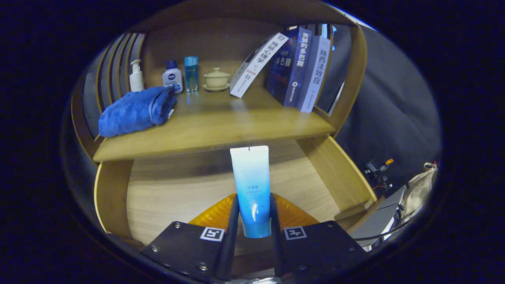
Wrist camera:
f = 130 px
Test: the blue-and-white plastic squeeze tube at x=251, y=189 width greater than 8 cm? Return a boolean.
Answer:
False
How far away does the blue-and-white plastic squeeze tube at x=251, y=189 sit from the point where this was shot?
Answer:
12.1 cm
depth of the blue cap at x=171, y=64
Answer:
23.8 cm
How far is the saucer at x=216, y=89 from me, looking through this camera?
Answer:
32.5 cm
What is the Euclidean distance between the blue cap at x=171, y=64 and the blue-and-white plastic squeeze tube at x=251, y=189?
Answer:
42.3 cm
